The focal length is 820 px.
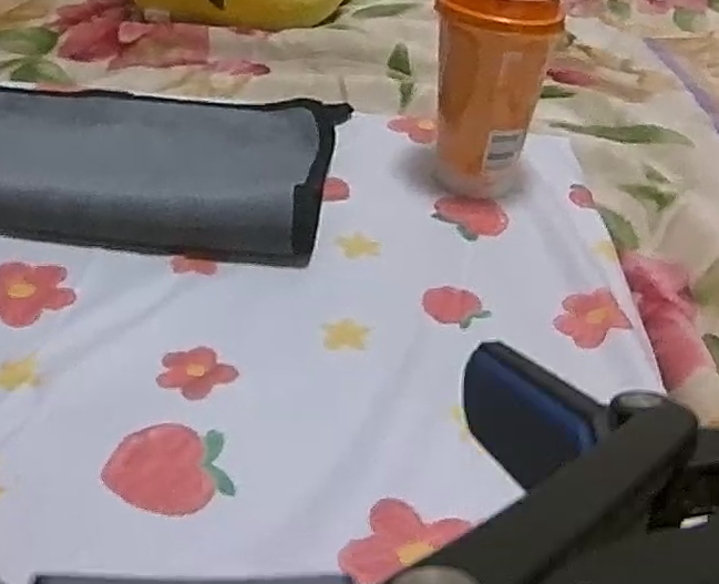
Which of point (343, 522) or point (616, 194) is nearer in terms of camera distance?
point (343, 522)

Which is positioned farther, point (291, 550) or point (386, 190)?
point (386, 190)

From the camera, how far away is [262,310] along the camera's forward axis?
0.416 m

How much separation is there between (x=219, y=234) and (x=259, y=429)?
0.443ft

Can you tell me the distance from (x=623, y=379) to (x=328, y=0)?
0.577m

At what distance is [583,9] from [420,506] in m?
0.794

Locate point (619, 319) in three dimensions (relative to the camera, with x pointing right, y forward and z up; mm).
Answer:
(142, 433, -18)

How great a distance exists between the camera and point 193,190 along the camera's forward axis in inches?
18.14

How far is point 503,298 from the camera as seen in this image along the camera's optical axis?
0.444 m

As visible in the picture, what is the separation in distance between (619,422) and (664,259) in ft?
1.510

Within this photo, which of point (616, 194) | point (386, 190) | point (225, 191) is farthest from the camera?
point (616, 194)

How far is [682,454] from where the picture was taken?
0.294ft

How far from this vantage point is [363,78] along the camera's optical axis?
2.300 feet

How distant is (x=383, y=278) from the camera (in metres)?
0.451

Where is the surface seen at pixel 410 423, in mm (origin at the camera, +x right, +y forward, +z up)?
(23, 361, -58)

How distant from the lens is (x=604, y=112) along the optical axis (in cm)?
69.7

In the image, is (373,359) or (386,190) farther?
(386,190)

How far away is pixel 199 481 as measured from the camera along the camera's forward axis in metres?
0.320

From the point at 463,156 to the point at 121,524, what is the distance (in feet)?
1.058

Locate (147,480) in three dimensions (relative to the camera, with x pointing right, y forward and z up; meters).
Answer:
(-0.082, 0.317, -0.077)

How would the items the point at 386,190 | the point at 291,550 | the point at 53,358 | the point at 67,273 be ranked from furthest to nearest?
the point at 386,190, the point at 67,273, the point at 53,358, the point at 291,550

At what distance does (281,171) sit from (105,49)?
320mm

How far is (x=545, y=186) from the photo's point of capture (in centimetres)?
55.3
